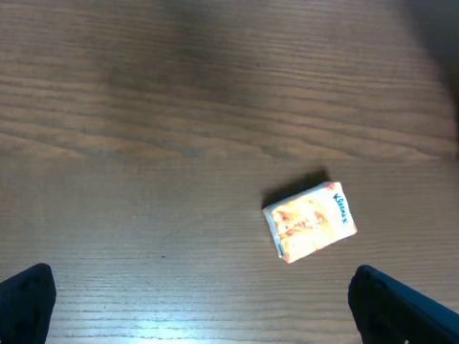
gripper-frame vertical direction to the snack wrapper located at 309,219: down
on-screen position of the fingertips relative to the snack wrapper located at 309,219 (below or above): below
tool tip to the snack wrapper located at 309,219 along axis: 6.5 in
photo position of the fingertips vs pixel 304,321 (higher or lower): higher
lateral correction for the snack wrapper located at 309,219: right
